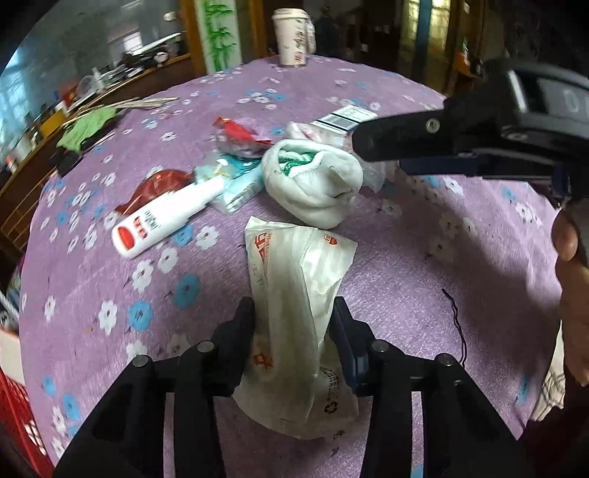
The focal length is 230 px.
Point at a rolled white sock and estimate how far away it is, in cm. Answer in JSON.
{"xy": [313, 183], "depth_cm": 12.5}
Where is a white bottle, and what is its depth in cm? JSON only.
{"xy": [165, 220], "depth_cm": 14.4}
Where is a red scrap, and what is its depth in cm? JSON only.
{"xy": [236, 132], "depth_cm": 15.3}
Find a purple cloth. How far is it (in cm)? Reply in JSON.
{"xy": [404, 278], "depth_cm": 13.6}
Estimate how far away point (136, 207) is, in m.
0.146
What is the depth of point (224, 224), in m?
0.167
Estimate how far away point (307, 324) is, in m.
0.091
